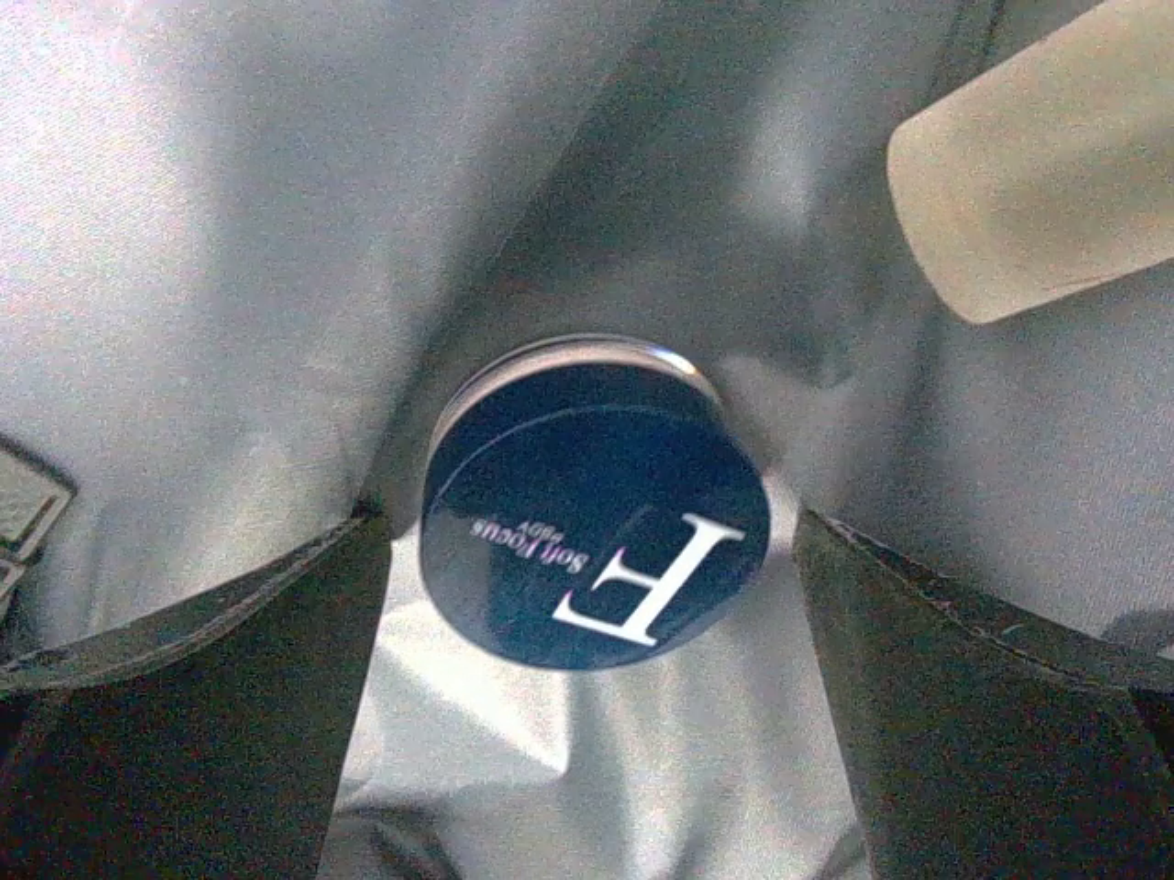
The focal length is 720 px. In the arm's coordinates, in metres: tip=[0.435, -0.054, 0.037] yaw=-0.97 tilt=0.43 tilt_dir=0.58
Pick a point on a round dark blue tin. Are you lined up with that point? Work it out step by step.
Round dark blue tin: pixel (591, 532)
Going straight down, the gripper lands at: (589, 525)
Gap right in the picture ≈ 0.000 m
Gap up in the picture ≈ 0.011 m
Picture right, in the arm's axes = (cos(yaw), sin(yaw)) = (cos(-0.97), sin(-0.97)) = (0.565, -0.825)
Picture up, in the arm's axes = (-sin(yaw), cos(yaw)) = (0.825, 0.565)
Move = gap right × picture right + gap up × picture up = 0.000 × (0.565, -0.825) + 0.011 × (0.825, 0.565) = (0.009, 0.006) m
Goal = tip + move = (0.435, -0.054) + (0.009, 0.006) = (0.444, -0.048) m
Distance to move = √(0.009² + 0.006²) = 0.011 m
Lined up (within 0.02 m)? 0.011 < 0.02, so yes
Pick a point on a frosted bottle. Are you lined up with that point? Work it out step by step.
Frosted bottle: pixel (1035, 184)
Going straight down, the gripper lands at: (589, 525)
Gap right in the picture ≈ 0.065 m
Gap up in the picture ≈ 0.070 m
Picture right, in the arm's axes = (cos(yaw), sin(yaw)) = (cos(-0.97), sin(-0.97)) = (0.565, -0.825)
Picture up, in the arm's axes = (-sin(yaw), cos(yaw)) = (0.825, 0.565)
Move = gap right × picture right + gap up × picture up = 0.065 × (0.565, -0.825) + 0.070 × (0.825, 0.565) = (0.094, -0.014) m
Goal = tip + move = (0.435, -0.054) + (0.094, -0.014) = (0.529, -0.068) m
Distance to move = √(0.094² + (-0.014)²) = 0.095 m
Lined up (within 0.02 m)? 0.095 ≥ 0.02, so no
